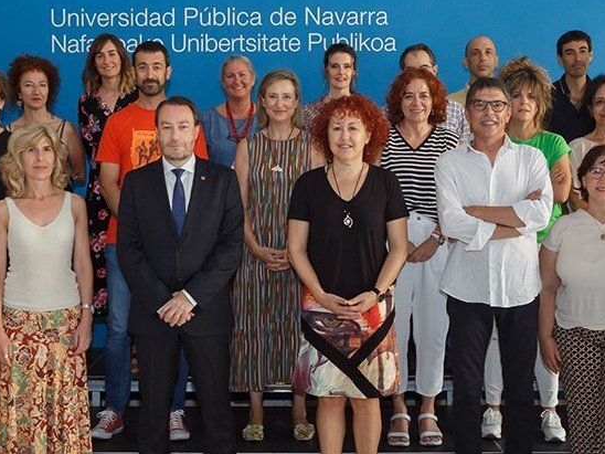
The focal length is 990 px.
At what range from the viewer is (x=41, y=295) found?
3826mm

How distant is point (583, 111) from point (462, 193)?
1538 millimetres

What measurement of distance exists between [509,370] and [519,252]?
0.46 m

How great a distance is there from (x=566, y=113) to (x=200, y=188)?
7.43 ft

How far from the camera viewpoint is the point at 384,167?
4228 millimetres

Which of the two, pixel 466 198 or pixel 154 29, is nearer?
pixel 466 198

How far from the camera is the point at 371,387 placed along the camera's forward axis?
380 centimetres

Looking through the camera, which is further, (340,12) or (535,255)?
(340,12)

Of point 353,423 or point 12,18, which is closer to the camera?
point 353,423

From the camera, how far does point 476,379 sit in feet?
12.9

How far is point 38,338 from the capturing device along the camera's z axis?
12.6ft

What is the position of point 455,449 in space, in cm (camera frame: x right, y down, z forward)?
(63, 92, 415)

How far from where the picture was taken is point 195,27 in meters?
5.90

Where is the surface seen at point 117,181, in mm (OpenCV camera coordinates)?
(-822, -201, 4334)

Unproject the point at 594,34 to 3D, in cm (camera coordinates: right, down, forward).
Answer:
(176, -116, 602)

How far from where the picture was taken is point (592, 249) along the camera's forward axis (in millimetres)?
3924

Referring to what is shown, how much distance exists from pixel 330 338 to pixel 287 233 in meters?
0.44

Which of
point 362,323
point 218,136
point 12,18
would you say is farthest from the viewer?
point 12,18

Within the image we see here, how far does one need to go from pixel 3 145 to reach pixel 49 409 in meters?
1.20

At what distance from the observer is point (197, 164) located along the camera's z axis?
12.7 ft

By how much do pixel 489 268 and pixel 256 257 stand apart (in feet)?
3.36

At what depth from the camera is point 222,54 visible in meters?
5.94

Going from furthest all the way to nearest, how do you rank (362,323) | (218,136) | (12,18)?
(12,18) > (218,136) > (362,323)
